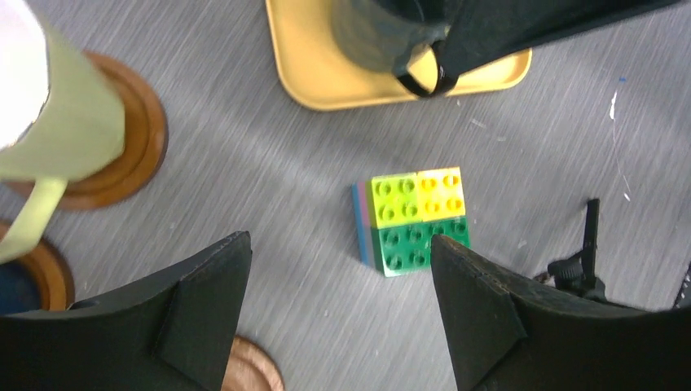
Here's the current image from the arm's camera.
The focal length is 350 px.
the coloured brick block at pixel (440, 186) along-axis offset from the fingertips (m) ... 0.075
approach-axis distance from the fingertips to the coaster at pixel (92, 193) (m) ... 0.071
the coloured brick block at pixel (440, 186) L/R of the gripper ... right
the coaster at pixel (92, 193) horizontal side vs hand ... left
